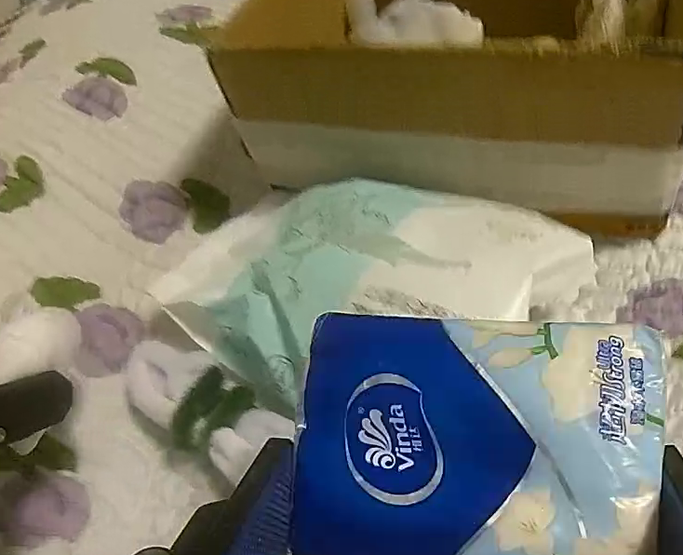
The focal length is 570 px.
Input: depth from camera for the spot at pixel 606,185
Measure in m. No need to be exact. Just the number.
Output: 0.23
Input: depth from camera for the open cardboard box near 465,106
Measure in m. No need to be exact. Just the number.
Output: 0.22
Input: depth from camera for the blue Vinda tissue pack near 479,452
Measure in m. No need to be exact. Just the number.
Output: 0.10
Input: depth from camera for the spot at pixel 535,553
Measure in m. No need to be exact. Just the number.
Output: 0.09
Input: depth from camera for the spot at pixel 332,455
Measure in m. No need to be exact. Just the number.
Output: 0.10
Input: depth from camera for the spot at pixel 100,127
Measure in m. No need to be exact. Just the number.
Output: 0.35
